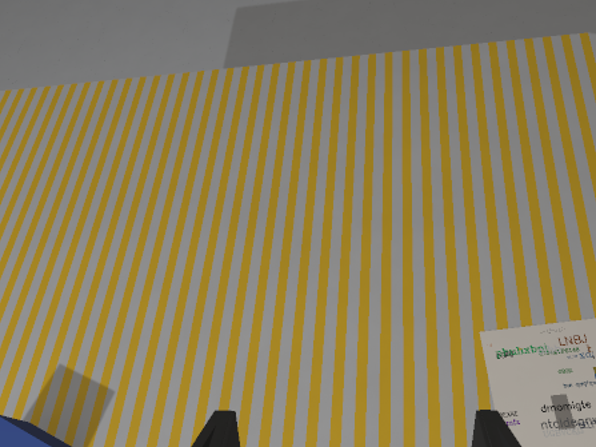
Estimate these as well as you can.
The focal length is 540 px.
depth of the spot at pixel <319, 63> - 52.5 centimeters
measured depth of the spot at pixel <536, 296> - 36.1 centimeters
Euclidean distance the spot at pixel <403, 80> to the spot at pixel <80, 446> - 39.2 centimeters
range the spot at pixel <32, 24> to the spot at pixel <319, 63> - 161.0 centimeters
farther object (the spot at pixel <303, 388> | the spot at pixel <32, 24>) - the spot at pixel <32, 24>
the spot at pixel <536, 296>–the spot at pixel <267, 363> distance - 19.6 centimeters
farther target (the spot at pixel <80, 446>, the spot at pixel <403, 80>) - the spot at pixel <403, 80>
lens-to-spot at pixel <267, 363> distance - 38.8 centimeters
